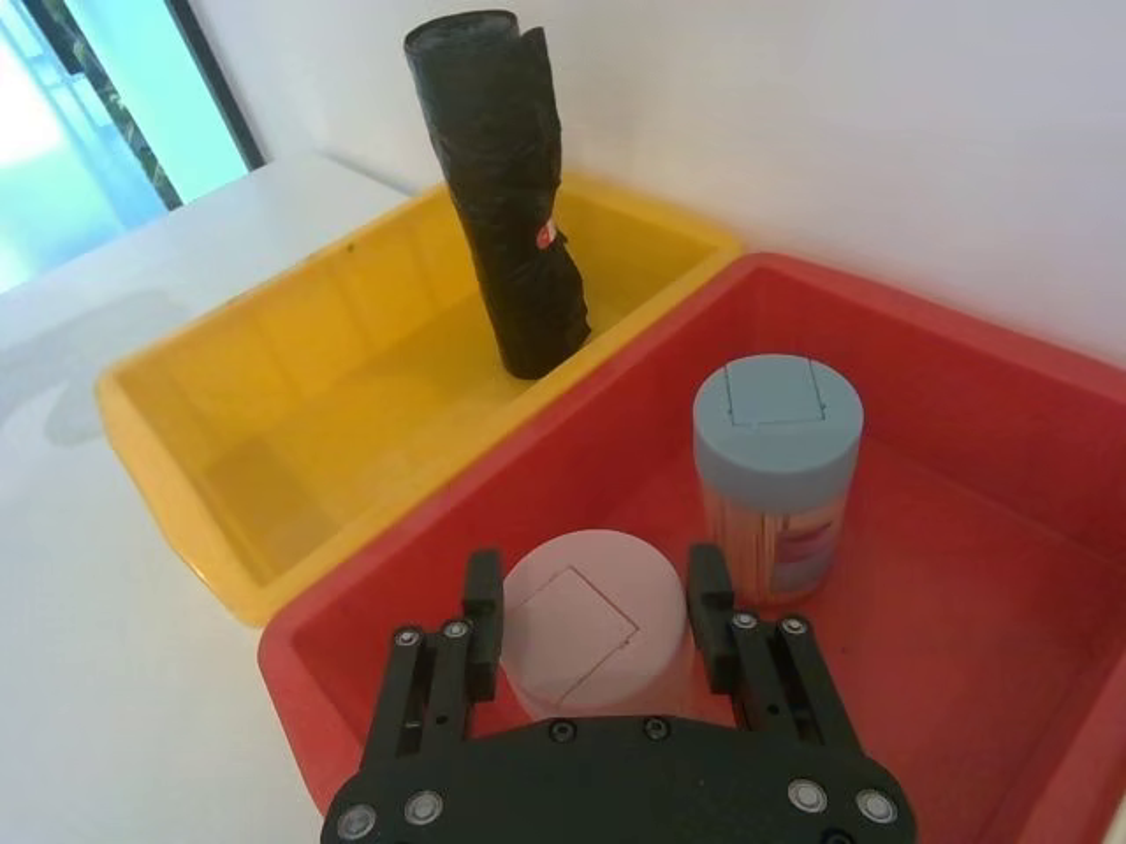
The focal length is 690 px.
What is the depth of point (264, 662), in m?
0.193
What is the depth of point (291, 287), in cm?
34.1
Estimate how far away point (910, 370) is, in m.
0.256
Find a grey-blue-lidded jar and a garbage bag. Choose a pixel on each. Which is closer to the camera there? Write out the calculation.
Grey-blue-lidded jar: at (776, 417), depth: about 20.3 cm
Garbage bag: at (482, 74), depth: about 24.1 cm
Compare the depths: 20.3 < 24.1
Closer to the camera: grey-blue-lidded jar
